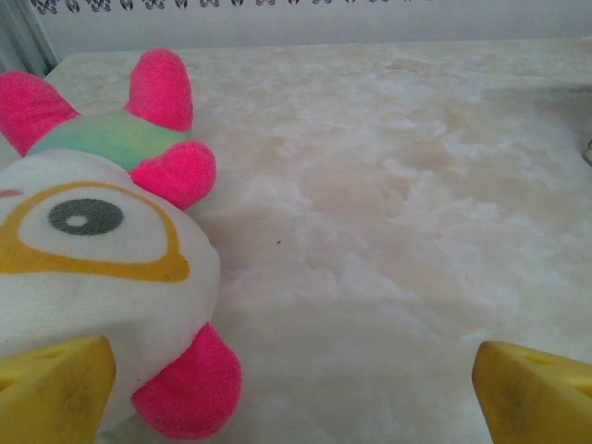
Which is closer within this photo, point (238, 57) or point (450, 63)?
point (450, 63)

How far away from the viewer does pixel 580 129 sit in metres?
0.271

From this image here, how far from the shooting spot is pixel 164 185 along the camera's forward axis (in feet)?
0.544

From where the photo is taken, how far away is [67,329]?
0.101 m

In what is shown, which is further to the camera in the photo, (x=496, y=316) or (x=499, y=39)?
(x=499, y=39)

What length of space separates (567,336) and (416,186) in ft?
0.373

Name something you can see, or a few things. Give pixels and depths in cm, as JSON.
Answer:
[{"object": "plush toy", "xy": [93, 231], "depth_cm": 11.8}]

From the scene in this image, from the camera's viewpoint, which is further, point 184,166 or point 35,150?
point 35,150

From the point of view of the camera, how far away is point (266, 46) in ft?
1.300

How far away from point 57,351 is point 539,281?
0.208m

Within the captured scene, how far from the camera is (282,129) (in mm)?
286

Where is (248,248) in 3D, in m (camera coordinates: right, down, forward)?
(-0.023, 0.013, 0.207)

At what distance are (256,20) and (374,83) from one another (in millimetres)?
161

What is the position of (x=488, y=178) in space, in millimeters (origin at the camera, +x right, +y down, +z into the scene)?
(131, -30, 238)

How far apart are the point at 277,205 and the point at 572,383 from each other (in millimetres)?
177

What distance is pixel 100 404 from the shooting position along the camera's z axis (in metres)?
0.090

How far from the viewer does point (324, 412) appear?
148mm

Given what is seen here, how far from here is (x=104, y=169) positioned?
0.153 metres
